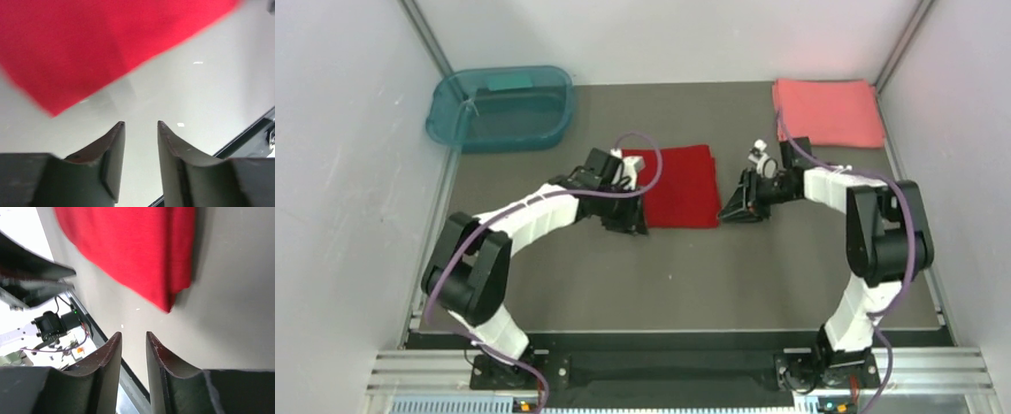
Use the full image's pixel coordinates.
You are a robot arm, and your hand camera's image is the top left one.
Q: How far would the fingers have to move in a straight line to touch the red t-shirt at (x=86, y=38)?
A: 9.1 centimeters
